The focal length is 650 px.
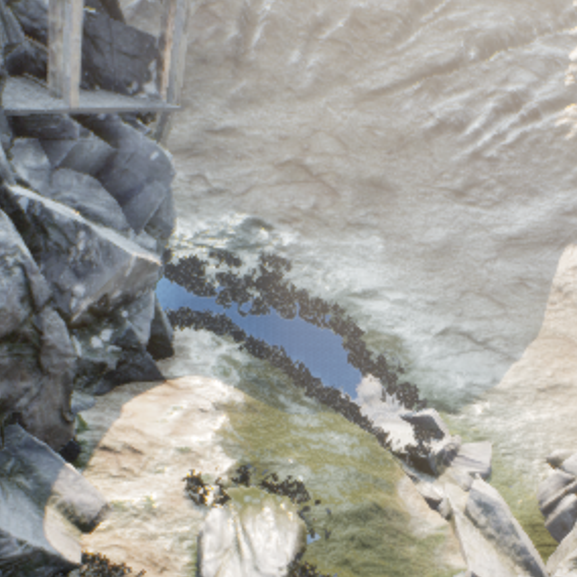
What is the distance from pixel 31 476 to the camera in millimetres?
12152

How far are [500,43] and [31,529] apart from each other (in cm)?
4204

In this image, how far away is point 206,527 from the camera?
526 inches

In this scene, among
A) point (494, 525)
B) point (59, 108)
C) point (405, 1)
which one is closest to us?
point (494, 525)

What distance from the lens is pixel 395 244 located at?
31.5 meters

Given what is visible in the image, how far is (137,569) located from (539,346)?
62.9 feet

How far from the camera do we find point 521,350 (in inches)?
999

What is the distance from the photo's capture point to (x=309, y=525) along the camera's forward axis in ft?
46.7

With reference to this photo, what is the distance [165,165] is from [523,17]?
115 feet

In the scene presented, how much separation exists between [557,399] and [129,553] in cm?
1685

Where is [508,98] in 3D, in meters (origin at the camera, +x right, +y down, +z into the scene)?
(12.95, -10.73, 38.91)

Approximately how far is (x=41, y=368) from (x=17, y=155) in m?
6.83

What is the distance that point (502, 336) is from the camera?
26165mm

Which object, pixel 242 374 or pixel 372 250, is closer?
pixel 242 374

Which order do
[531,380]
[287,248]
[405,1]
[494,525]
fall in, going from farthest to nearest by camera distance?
[405,1]
[287,248]
[531,380]
[494,525]

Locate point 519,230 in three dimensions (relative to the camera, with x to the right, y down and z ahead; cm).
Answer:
(1156, -285, 3218)

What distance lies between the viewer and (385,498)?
16.3m

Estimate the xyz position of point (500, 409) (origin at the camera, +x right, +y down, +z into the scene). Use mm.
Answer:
(7620, 4293, 22175)

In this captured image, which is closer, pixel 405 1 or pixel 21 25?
pixel 21 25

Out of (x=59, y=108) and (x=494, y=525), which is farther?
(x=59, y=108)

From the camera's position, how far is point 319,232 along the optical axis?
31083 mm

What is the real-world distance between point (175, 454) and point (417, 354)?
39.6ft

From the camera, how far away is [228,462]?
15819mm
